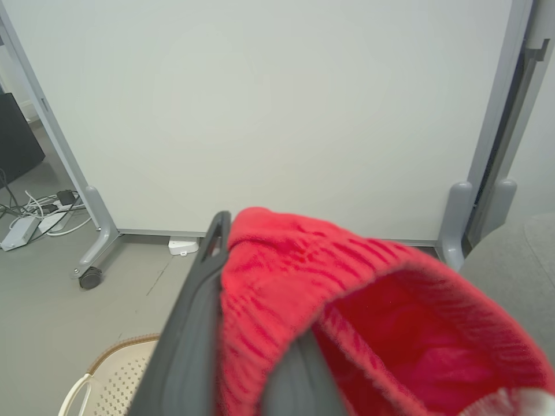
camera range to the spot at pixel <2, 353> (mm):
595
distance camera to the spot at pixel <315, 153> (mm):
630
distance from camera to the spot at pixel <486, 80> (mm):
514
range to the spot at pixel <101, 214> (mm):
818
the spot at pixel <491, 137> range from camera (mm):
570
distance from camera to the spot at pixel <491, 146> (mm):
581
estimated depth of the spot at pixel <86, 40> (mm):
541
